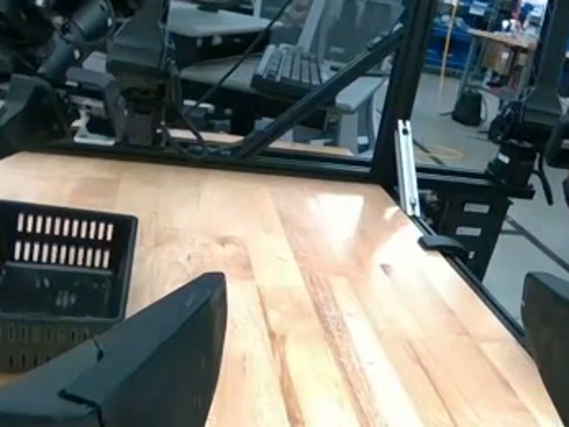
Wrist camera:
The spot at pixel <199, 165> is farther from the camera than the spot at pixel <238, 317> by 12 inches.
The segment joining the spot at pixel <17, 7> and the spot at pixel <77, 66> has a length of 2 inches.
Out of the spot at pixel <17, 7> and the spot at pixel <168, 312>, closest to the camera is the spot at pixel <168, 312>.
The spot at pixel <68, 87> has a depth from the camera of 17 inches.
